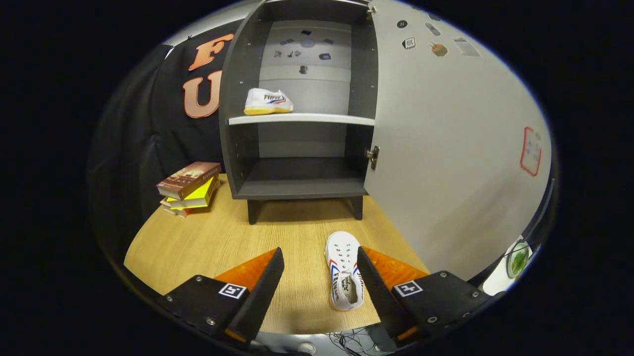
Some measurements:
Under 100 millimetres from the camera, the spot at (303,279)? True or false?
false
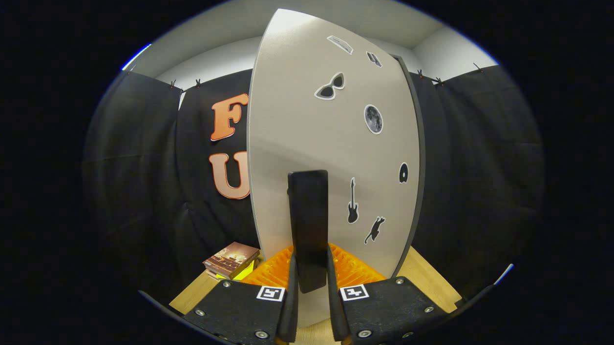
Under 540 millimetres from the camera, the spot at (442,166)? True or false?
false
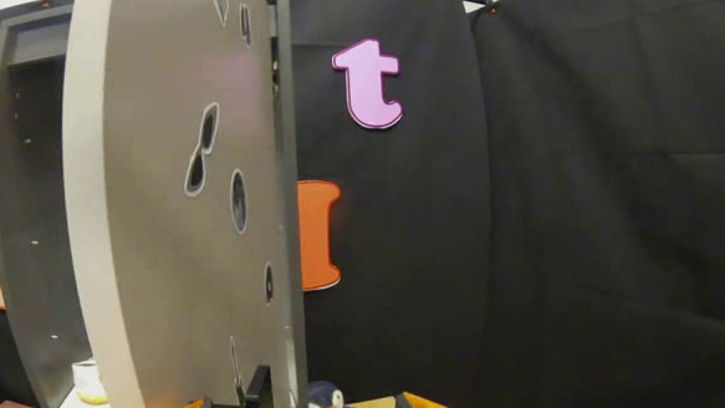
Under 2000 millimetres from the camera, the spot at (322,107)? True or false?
true
